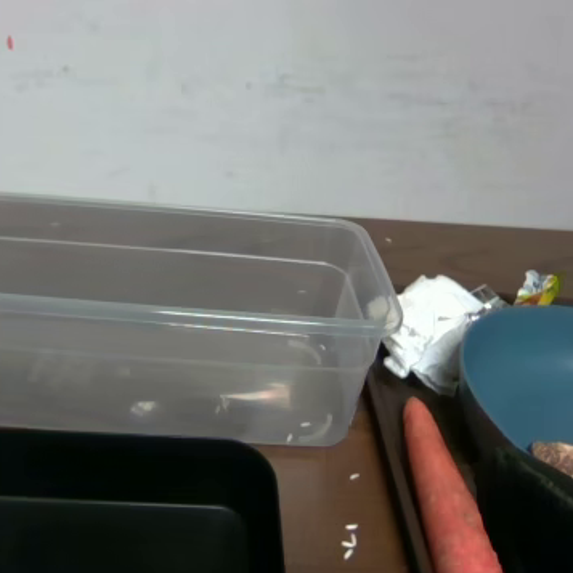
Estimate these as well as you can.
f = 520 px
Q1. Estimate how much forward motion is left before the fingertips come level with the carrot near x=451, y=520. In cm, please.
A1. Approx. 10.2 cm

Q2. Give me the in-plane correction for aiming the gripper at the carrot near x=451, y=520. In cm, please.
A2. Right 10.3 cm / down 13.5 cm

